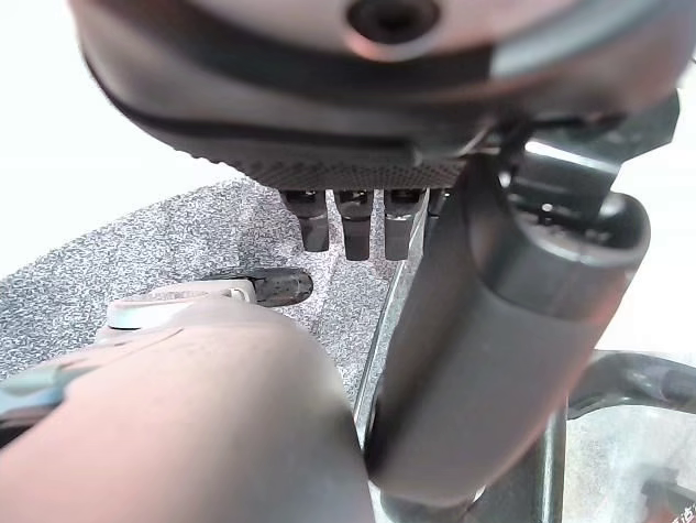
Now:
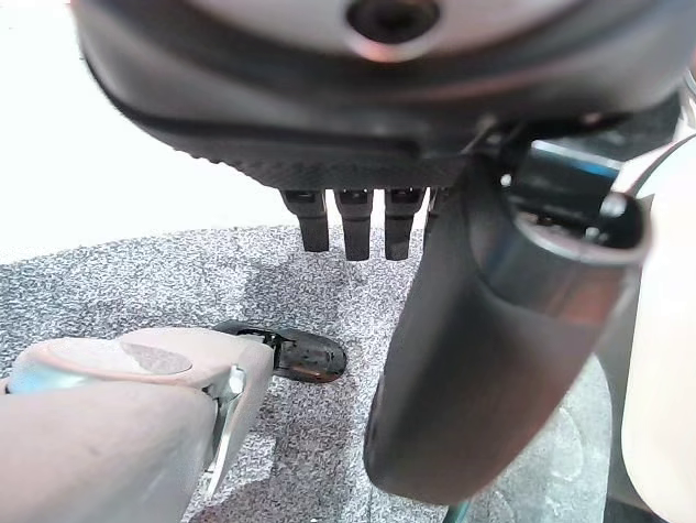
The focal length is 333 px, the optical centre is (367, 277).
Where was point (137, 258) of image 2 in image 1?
[105, 246]
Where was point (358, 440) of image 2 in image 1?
[339, 338]
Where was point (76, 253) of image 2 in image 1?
[51, 257]
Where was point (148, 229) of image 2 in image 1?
[103, 219]
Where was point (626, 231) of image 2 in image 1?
on the gripper
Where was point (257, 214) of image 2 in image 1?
[194, 178]
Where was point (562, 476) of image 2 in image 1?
hidden
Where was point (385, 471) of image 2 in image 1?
on the gripper
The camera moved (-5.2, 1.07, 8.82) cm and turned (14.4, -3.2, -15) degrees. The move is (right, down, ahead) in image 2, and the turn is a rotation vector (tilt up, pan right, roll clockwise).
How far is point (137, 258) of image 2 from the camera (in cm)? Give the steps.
Same point in image 1: (105, 246)
Lens distortion: small
With the camera's turn undone = (105, 246) rotated by (-14.4, 3.2, 15) degrees = (143, 268)
Shift in y = 268 - 258 = 10 px
Pixels from centre = 268 - 277 = -9 px
Depth = (focal length * move down - pixels from centre * move ahead) / shift = (333 * 1.07 - (-9) * 8.82) / 10 = (356.31 - (-79.38)) / 10 = 435.69 / 10 = 43.6 cm
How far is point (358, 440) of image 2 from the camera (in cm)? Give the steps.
Same point in image 1: (339, 338)
Lens distortion: small
With the camera's turn undone = (339, 338) rotated by (-14.4, 3.2, 15) degrees = (329, 421)
Shift in x = 329 - 358 = -29 px
Pixels from centre = 329 - 367 = -38 px
Depth = (focal length * move right - pixels from centre * move ahead) / shift = (333 * (-5.2) - (-38) * 8.82) / (-29) = (-1731.6 - (-335.16)) / (-29) = -1396.44 / (-29) = 48.2 cm
